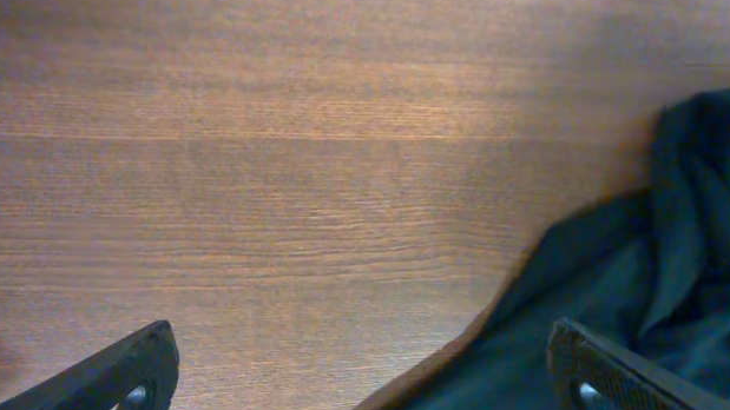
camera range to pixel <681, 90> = 33 cm
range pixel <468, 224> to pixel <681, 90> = 23 cm
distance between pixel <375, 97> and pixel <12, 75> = 25 cm
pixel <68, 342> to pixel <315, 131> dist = 22 cm
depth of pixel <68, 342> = 25 cm
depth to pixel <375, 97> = 29 cm
